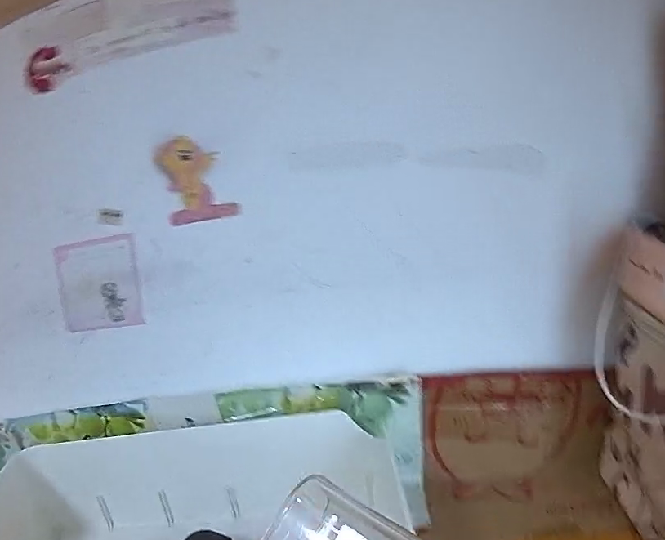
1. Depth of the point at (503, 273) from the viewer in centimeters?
35 cm
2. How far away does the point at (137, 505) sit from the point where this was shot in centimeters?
36 cm
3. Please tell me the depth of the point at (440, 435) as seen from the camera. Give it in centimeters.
38 cm
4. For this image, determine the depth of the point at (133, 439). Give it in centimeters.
35 cm
